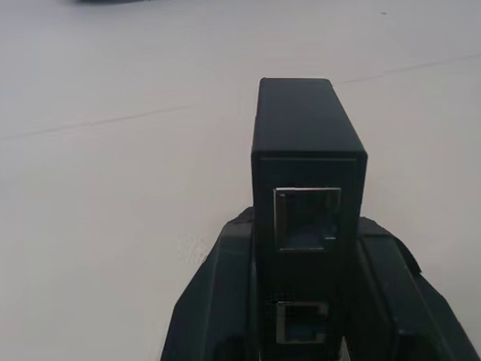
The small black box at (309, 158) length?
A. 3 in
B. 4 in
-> A
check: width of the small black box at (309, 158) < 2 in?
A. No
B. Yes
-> B
